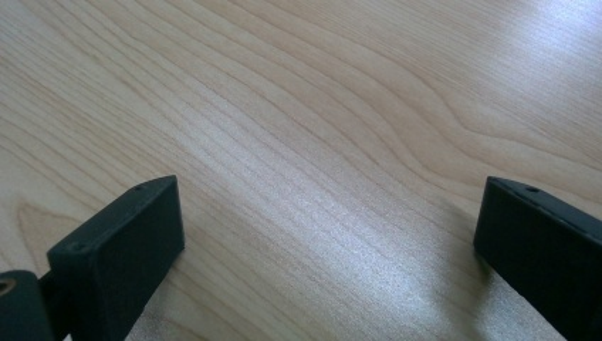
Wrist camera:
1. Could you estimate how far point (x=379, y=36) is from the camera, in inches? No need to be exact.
5 inches
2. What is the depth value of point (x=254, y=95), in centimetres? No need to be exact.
12 centimetres
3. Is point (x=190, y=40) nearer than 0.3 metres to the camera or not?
yes
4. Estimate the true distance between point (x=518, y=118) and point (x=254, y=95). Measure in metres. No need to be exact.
0.10 metres
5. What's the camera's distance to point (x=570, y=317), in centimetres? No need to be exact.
6 centimetres
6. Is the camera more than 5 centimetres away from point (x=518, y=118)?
yes
